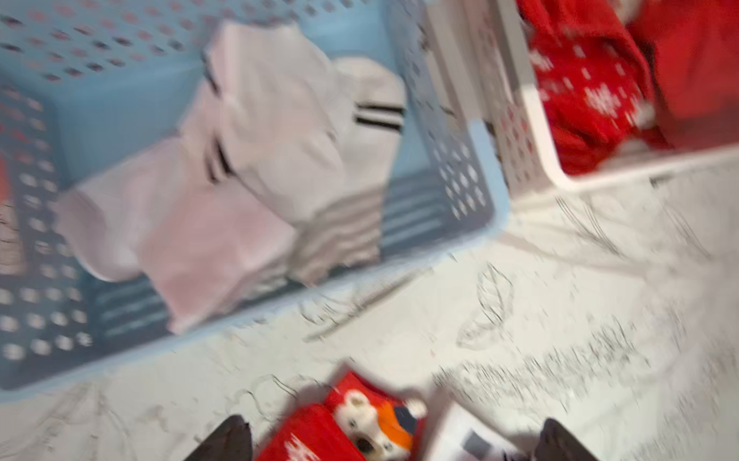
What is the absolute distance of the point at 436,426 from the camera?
26.9 centimetres

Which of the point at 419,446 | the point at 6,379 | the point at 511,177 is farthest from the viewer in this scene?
the point at 511,177

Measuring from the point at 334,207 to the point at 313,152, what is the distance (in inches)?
1.87

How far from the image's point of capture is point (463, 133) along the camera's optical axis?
0.735 ft

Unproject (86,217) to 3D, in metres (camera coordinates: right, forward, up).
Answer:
(-0.197, 0.268, 0.008)

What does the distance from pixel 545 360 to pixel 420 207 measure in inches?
6.00

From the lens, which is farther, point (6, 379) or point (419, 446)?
point (419, 446)

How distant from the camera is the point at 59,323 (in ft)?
0.783

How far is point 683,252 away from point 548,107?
17.7 cm

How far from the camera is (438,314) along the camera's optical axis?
0.922ft

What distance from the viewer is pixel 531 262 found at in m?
0.288

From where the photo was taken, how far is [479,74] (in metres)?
0.308

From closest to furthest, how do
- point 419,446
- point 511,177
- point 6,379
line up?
point 6,379 < point 419,446 < point 511,177

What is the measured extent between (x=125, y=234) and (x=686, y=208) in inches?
17.81

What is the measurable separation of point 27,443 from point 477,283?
0.338m

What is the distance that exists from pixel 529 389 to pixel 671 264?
162 mm

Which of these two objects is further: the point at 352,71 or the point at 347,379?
the point at 352,71

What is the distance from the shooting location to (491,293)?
11.17 inches

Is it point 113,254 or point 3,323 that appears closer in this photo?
point 3,323

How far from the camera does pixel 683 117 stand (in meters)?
0.266

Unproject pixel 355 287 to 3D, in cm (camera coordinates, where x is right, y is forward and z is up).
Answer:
(-1.0, 28.2, -4.2)

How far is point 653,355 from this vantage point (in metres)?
0.278

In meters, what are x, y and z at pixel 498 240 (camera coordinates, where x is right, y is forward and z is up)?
(0.107, 0.290, -0.008)
